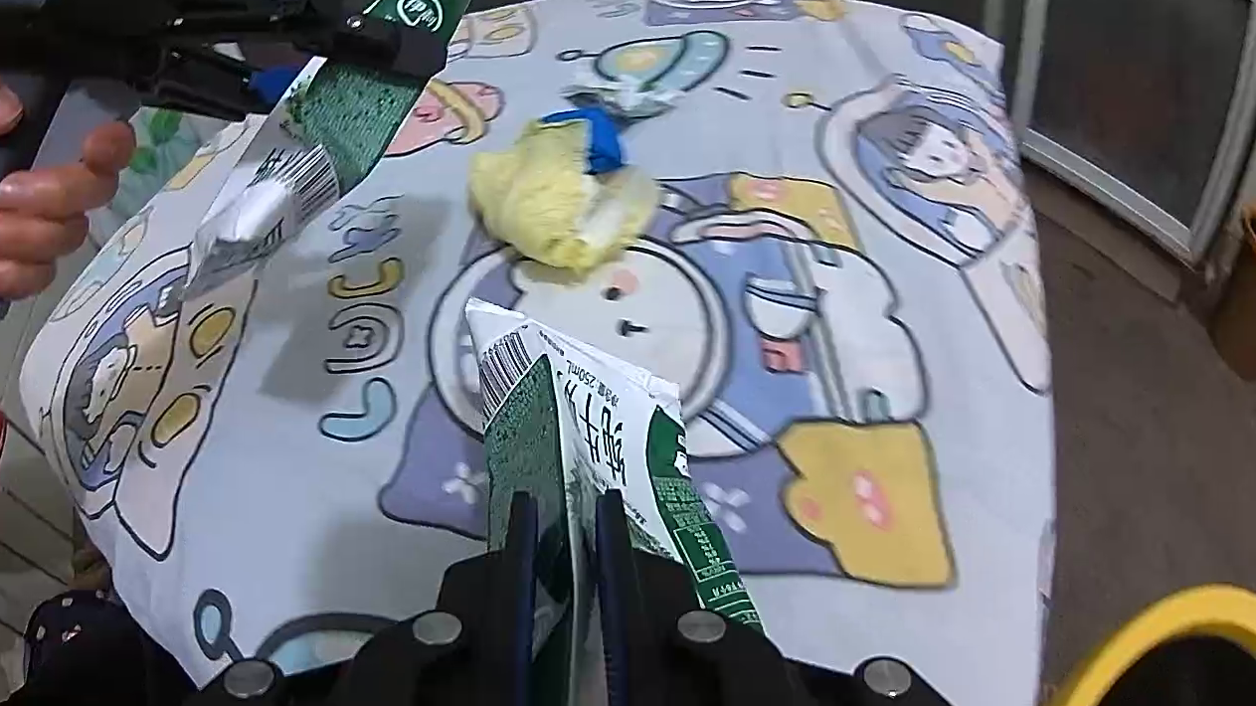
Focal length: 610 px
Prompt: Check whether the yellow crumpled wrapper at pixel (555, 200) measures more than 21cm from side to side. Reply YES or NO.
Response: NO

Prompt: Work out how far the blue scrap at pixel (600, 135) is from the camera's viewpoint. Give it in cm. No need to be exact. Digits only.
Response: 35

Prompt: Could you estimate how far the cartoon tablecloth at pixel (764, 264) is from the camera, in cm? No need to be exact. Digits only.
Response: 32

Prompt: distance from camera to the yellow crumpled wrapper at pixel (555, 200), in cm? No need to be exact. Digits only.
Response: 33

